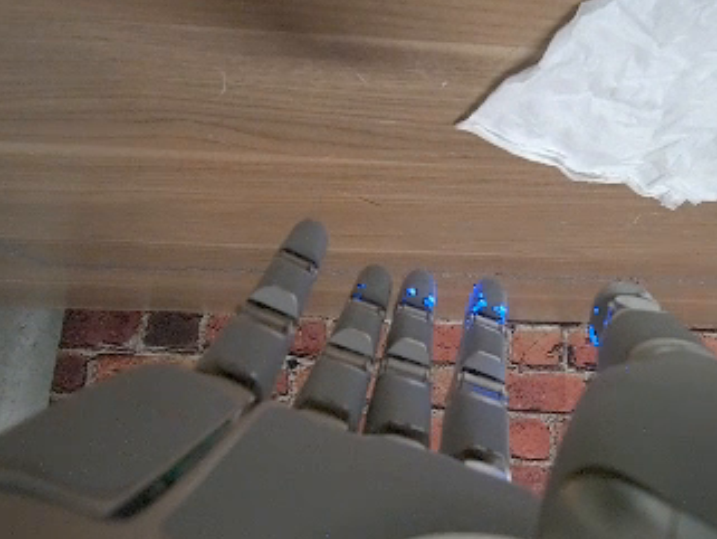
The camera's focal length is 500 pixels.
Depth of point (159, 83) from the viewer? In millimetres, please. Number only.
273
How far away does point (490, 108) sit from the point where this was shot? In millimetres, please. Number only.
251
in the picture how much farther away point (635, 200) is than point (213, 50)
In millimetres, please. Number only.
95
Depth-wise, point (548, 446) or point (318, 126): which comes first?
point (318, 126)
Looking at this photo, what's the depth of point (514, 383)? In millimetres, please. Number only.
767
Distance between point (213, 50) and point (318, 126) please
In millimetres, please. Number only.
66
